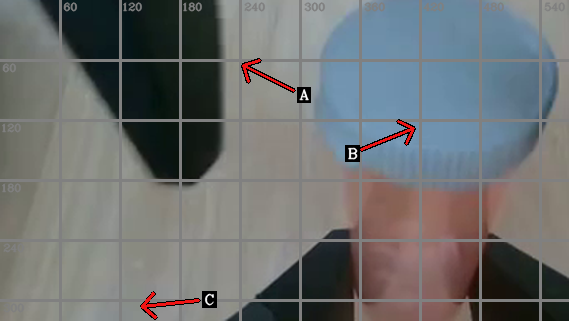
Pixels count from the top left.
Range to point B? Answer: 0.054 metres.
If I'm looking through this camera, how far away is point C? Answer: 0.138 metres.
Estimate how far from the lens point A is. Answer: 0.153 metres.
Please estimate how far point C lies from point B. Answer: 0.103 metres.
